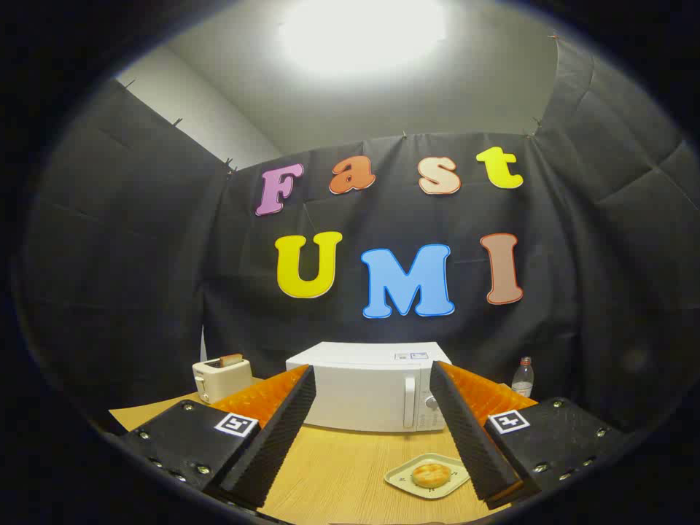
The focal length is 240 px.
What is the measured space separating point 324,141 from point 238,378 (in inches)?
102.23

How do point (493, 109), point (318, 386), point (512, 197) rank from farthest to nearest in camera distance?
1. point (493, 109)
2. point (512, 197)
3. point (318, 386)

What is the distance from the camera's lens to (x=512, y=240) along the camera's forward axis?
0.76 metres

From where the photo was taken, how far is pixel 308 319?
0.93 metres

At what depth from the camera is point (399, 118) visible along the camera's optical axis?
190.9cm

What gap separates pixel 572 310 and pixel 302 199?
1306 millimetres

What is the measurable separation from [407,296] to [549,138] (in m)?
1.17

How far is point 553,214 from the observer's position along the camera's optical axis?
70.8 centimetres

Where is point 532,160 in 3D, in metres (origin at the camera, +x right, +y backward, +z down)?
(0.854, -0.792, -0.587)

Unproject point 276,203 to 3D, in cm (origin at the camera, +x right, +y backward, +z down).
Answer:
(-37.5, -114.1, -34.1)

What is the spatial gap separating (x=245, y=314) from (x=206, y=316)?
0.27m

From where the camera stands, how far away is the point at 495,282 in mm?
746

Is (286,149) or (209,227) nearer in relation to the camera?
(209,227)

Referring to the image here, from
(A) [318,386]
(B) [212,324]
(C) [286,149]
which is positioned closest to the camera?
(A) [318,386]

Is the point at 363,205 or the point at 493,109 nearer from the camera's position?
the point at 363,205

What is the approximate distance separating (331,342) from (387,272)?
36.1cm

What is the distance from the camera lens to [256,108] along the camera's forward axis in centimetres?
180.0

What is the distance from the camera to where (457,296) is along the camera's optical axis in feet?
2.57

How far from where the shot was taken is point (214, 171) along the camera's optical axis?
1207 millimetres

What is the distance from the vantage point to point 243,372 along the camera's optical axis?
69.7cm

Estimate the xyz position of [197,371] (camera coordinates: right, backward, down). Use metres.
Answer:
(-0.500, -0.572, 0.386)

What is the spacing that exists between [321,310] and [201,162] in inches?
47.00

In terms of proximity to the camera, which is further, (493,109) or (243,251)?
(493,109)
